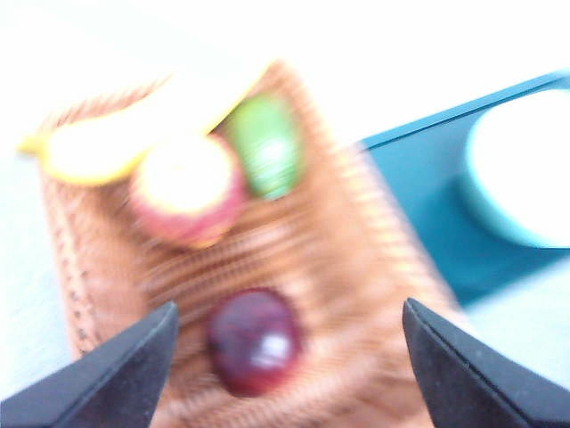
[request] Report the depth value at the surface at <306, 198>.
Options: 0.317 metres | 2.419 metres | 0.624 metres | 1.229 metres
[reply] 0.317 metres
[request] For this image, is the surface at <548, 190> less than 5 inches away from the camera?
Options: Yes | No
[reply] No
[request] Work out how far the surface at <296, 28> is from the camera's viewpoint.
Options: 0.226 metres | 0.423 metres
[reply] 0.423 metres
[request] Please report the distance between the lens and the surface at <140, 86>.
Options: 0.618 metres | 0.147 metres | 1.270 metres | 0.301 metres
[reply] 0.301 metres
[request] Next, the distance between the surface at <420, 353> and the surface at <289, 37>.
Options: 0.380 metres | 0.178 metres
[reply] 0.380 metres
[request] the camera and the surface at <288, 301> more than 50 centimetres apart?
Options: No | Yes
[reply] No
